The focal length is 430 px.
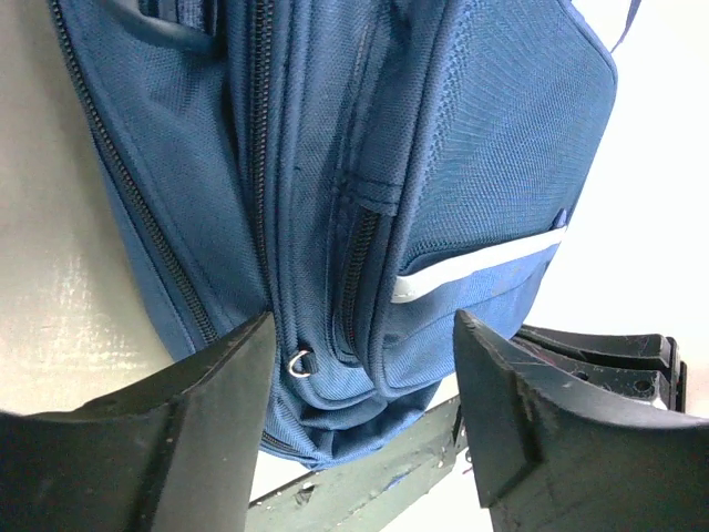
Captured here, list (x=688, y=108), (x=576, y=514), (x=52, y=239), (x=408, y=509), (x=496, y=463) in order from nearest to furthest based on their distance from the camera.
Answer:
(x=576, y=514) < (x=496, y=463) < (x=52, y=239) < (x=408, y=509) < (x=688, y=108)

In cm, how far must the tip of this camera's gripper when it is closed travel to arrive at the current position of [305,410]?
5.1

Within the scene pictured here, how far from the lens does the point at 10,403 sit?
15.7cm

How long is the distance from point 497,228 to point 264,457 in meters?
0.202

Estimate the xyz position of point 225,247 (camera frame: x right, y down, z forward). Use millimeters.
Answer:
(-42, -6, 133)

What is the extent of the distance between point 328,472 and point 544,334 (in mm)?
193

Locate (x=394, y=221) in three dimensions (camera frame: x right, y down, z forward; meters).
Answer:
(0.010, -0.013, 0.124)

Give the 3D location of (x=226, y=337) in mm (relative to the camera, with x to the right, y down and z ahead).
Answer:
(-36, 19, 116)

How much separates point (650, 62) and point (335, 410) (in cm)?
81.9

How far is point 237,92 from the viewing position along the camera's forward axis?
112 millimetres

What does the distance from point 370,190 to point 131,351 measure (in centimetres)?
13.3

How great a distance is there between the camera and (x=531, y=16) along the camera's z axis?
145 millimetres

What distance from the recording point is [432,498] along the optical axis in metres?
0.528

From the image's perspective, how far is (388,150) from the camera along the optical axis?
0.389 ft

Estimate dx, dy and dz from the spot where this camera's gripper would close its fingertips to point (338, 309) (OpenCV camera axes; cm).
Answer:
(-0.8, -0.4, -0.1)

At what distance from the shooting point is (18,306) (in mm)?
150

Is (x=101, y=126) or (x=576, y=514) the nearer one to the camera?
(x=576, y=514)

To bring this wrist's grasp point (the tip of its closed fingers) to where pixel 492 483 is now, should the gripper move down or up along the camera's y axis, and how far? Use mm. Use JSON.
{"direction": "down", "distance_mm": 32}

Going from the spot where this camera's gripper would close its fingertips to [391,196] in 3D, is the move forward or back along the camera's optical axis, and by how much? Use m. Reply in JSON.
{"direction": "back", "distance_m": 0.028}

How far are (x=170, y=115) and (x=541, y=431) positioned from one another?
11.4cm

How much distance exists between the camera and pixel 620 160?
28.74 inches

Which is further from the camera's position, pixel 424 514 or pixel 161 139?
pixel 424 514

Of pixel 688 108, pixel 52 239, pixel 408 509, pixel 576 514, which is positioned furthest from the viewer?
pixel 688 108

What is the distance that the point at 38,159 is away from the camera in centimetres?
14.3

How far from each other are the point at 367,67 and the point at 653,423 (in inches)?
4.03

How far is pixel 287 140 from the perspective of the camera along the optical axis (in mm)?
114

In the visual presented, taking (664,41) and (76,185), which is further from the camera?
(664,41)
